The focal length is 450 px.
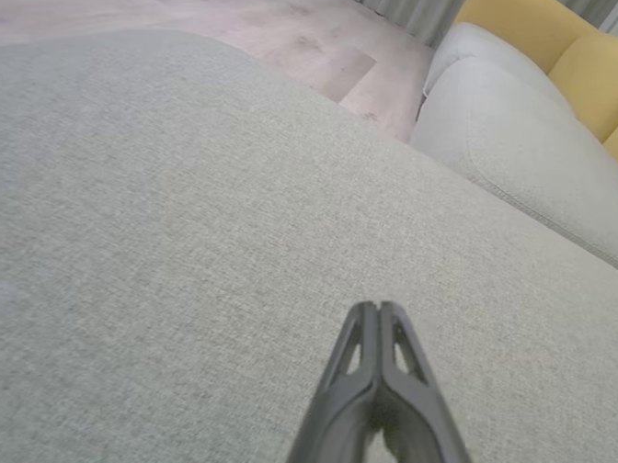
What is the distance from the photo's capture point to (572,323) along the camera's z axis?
28.2 cm

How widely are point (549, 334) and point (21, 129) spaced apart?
0.312 meters

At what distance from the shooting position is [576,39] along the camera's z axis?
2328 millimetres

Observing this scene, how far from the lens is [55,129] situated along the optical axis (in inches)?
9.81

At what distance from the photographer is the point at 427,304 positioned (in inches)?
9.46

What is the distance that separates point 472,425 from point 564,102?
185.3 centimetres

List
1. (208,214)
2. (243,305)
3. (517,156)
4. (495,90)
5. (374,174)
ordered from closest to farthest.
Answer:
(243,305), (208,214), (374,174), (517,156), (495,90)

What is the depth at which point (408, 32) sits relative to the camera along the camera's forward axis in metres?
3.414

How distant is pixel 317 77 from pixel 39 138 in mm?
1554

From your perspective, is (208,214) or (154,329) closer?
(154,329)

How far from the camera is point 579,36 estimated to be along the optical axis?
2.330m

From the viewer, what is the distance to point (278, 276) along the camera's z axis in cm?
21.7

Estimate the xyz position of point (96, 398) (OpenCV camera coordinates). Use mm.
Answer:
(-69, 55, 152)

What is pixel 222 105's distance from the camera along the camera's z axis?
33.9cm

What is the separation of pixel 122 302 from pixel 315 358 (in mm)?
78

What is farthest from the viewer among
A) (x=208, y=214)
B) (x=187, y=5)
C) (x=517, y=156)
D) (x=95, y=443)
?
(x=187, y=5)

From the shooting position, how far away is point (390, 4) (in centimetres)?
339.7

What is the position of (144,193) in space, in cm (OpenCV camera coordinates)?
(-7.7, -1.7, 23.1)

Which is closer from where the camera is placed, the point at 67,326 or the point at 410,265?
the point at 67,326

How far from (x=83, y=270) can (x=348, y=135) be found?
0.255 metres

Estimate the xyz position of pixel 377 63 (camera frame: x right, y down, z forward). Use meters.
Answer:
(0.338, -0.811, 2.245)

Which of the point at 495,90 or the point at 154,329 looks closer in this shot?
the point at 154,329
